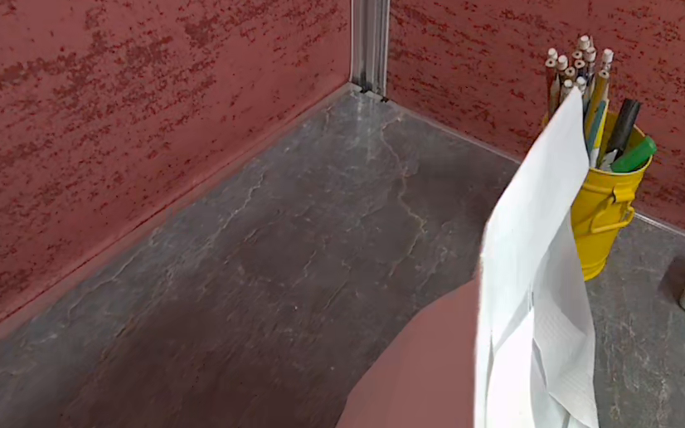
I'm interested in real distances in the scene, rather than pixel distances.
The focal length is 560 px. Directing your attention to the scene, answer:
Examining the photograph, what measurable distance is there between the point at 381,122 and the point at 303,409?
35.4 centimetres

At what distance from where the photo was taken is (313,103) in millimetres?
711

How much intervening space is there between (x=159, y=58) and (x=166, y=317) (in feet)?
0.620

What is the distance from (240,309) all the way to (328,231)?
108mm

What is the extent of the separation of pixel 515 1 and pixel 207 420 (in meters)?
0.496

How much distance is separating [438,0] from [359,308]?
1.251ft

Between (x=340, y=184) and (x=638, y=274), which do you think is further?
(x=340, y=184)

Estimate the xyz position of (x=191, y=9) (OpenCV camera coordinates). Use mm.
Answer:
(-110, -146, 508)

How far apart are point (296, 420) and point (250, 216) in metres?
0.202

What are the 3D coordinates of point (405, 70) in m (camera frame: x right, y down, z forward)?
(0.087, -0.168, 0.746)

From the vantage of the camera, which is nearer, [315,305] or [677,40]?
[315,305]

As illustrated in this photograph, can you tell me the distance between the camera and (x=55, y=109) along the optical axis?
0.444 meters

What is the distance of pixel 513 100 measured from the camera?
2.200 feet

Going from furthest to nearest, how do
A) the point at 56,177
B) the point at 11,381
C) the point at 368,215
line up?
the point at 368,215 → the point at 56,177 → the point at 11,381

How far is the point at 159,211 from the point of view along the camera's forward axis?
532mm

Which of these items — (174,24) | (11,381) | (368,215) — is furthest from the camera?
(368,215)

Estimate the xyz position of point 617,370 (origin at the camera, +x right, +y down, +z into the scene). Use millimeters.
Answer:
(220, 117, 406)

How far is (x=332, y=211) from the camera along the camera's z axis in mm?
542

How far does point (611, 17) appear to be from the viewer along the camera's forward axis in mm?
558

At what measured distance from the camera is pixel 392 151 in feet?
2.024

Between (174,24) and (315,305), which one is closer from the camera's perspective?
(315,305)

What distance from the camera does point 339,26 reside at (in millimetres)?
701

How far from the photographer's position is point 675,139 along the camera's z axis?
1.862ft
